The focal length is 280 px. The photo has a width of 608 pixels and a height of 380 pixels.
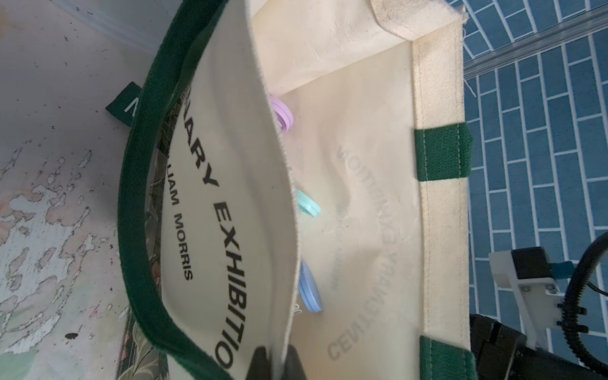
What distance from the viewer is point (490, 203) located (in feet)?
2.70

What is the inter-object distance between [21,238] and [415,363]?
0.31 metres

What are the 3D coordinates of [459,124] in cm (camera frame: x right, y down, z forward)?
(11.5, -4.6, 21.9)

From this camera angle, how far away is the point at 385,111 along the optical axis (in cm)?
24.1

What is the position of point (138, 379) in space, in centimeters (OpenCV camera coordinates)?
(-14.2, 15.1, 23.2)

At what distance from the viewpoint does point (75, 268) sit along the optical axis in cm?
21.0

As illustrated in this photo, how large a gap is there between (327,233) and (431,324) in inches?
4.46

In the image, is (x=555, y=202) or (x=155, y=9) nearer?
(x=155, y=9)

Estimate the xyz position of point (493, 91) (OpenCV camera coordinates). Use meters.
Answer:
(0.549, -0.271, 0.866)

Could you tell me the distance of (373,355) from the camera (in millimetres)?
245

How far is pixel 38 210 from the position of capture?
19.6cm

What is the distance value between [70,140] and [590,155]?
0.94 metres

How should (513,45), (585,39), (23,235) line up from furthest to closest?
(513,45) > (585,39) > (23,235)

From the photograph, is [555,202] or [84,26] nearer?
[84,26]

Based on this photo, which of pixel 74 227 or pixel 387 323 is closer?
pixel 74 227

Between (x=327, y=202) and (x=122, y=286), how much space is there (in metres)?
0.20

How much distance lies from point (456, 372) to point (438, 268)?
2.75 inches

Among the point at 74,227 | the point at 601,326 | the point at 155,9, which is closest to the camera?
the point at 74,227

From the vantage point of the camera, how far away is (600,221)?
2.110ft

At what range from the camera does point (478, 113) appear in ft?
2.93

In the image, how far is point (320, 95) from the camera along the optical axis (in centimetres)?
26.9

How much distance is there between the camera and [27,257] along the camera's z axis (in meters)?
0.19

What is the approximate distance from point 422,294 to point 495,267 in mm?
139
